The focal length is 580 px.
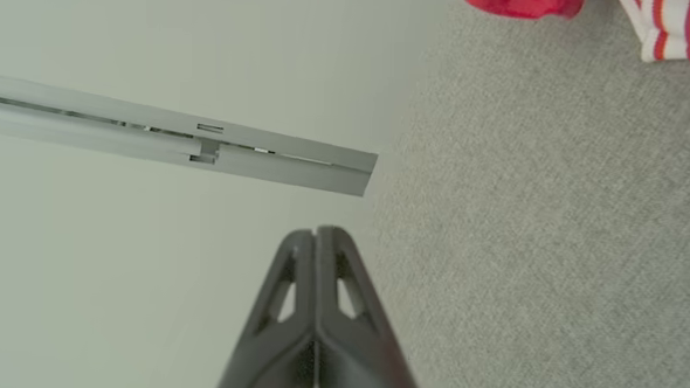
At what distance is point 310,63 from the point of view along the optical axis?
0.760 m

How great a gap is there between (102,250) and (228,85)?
0.336 metres

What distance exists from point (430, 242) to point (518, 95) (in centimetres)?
9.4

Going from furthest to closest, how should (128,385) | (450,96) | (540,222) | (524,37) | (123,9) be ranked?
(128,385), (123,9), (450,96), (524,37), (540,222)

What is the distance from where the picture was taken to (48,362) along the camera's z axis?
0.955 m

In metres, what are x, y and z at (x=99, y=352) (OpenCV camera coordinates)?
(-0.425, 0.275, 0.960)

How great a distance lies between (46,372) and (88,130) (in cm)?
48.4

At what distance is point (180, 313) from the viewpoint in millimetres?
941

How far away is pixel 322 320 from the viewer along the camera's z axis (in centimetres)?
8.2

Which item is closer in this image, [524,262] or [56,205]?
[524,262]

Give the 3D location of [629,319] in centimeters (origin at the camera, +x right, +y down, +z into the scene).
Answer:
(8.9, 4.0, 18.8)

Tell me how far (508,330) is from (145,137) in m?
0.653

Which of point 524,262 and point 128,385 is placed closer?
point 524,262

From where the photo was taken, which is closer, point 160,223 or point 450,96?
point 450,96

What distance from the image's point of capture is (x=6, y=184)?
2.567 feet

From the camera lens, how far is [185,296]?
0.925 meters

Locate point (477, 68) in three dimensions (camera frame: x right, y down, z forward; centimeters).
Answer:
(7.0, -6.7, 31.6)

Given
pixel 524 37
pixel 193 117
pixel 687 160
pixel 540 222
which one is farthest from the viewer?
pixel 193 117

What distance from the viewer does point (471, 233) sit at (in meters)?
0.283

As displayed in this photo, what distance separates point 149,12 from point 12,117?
0.788 ft

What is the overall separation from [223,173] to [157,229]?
0.141 meters

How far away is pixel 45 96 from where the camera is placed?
726 mm

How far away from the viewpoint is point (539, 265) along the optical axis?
23.2 cm
